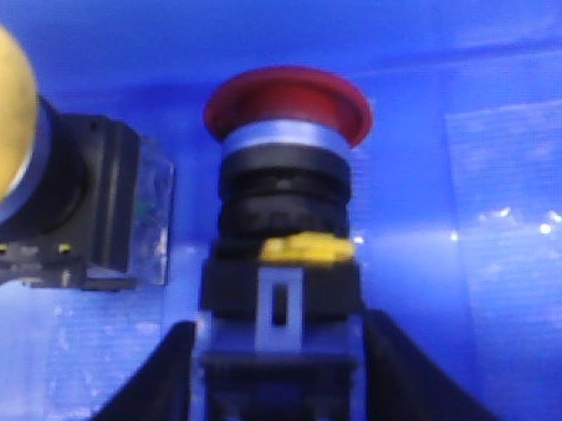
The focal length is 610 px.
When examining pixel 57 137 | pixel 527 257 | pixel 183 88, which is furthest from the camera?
pixel 183 88

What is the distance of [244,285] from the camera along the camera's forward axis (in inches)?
4.01

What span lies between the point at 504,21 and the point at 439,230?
2.13 inches

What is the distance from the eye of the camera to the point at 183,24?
0.145 metres

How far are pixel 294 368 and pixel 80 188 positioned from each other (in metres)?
0.057

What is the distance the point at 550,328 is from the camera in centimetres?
13.6

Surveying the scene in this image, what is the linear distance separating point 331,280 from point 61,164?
0.053m

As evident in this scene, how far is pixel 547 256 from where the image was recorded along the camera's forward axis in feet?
0.463

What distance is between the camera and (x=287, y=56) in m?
0.159

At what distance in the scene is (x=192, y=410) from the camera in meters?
0.098

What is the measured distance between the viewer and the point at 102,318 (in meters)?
0.155

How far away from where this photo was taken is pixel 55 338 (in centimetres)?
15.5

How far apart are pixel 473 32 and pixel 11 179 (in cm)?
11.6

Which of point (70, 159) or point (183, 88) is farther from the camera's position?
point (183, 88)

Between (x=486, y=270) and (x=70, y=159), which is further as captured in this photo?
(x=486, y=270)

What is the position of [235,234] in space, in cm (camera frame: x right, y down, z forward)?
(-0.8, 0.4, 11.3)

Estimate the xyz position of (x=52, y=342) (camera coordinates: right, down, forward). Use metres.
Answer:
(-0.058, 0.033, 0.155)

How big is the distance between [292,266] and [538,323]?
0.066 meters

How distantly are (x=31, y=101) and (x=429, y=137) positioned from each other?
100 millimetres

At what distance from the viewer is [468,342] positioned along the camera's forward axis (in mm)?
138

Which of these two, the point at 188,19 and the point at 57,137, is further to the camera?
the point at 188,19

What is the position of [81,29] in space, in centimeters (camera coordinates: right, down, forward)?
(-4.8, -4.4, 14.6)

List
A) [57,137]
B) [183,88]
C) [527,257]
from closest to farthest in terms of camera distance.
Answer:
[57,137], [527,257], [183,88]
